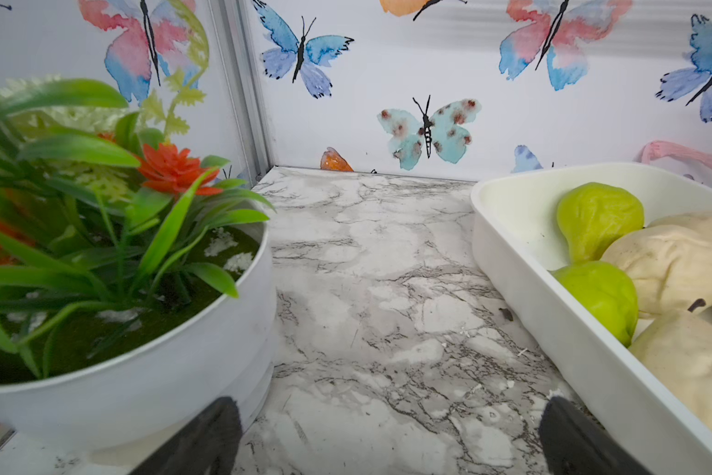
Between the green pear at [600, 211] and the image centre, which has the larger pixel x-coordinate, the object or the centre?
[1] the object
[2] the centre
[1]
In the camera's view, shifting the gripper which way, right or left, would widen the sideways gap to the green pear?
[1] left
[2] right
[1]
